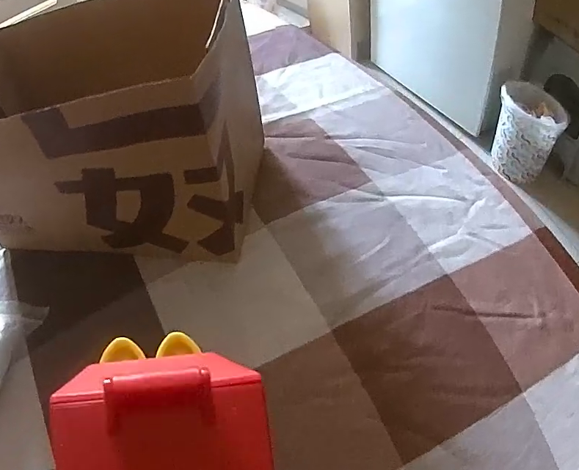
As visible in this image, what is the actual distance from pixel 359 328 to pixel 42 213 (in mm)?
236

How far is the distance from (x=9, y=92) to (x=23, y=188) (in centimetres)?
13.7

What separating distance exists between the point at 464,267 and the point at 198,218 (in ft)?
0.64

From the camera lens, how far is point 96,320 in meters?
0.30

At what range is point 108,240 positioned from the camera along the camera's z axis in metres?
0.32

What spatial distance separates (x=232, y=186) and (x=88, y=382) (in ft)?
0.70

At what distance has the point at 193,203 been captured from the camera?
27.4 centimetres

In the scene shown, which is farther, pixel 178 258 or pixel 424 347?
pixel 178 258

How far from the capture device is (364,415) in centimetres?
25.7

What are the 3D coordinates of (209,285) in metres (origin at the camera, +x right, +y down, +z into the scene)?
(-0.057, 0.036, 0.315)

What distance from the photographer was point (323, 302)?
0.30 m

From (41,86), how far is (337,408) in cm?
36.0

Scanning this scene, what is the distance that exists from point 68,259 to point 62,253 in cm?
1.1

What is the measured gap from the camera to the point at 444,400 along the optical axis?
0.26m

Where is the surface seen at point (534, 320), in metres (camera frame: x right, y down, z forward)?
(0.185, 0.047, 0.296)

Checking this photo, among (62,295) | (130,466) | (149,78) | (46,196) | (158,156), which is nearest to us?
(130,466)

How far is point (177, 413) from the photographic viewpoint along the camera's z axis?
0.08 metres

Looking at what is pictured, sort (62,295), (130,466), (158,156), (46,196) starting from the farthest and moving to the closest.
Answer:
(62,295) → (46,196) → (158,156) → (130,466)

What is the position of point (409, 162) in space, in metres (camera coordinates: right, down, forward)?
(0.107, -0.068, 0.389)

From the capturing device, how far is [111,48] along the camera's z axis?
330 millimetres

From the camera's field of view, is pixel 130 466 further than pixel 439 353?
No

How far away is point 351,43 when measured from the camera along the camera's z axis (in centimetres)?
169.2

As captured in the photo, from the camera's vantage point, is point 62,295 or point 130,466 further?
point 62,295
